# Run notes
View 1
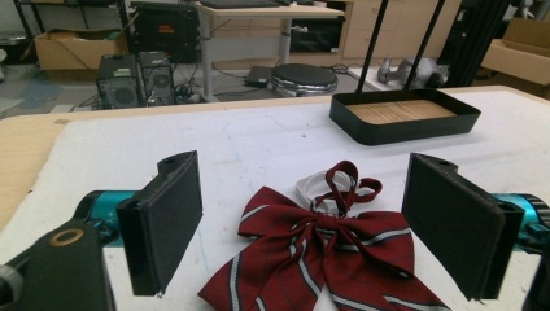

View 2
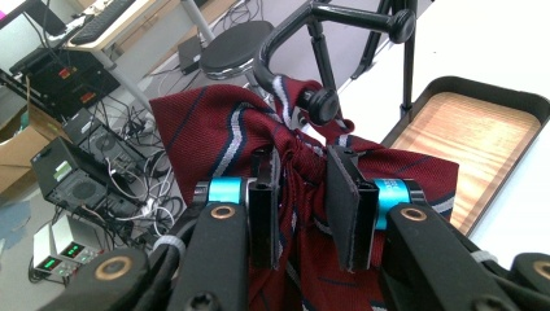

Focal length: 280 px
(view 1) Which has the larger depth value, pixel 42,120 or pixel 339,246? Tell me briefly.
Pixel 42,120 is the more distant one.

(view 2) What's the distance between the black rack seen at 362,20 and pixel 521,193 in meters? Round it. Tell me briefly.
Estimated: 0.2 metres.

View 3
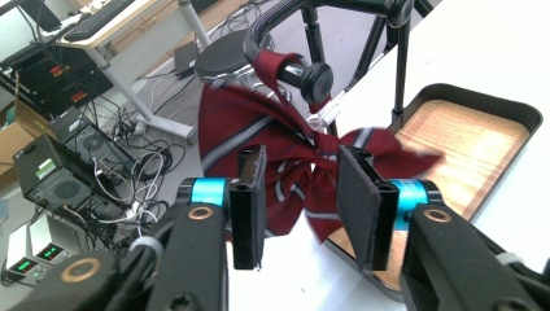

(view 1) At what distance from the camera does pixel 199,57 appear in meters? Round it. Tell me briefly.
Around 2.6 metres.

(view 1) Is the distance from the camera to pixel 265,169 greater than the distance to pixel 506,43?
No

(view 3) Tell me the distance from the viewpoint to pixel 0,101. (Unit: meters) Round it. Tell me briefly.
Roughly 2.0 metres from the viewpoint.

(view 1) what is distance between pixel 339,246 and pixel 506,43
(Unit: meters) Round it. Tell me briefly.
~2.4 metres

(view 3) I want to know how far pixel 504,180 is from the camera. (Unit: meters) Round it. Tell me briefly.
The depth is 0.2 metres.

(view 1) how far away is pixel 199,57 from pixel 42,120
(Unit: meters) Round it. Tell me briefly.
Roughly 2.4 metres.

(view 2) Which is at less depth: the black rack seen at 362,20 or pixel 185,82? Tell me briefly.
That's the black rack seen at 362,20.

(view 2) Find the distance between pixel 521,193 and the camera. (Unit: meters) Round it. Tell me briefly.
About 0.2 metres from the camera.

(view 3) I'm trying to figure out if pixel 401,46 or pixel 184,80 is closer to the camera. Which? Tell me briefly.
That would be pixel 401,46.

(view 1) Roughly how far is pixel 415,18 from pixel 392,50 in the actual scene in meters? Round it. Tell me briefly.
0.4 metres

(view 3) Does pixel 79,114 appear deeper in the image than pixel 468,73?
Yes

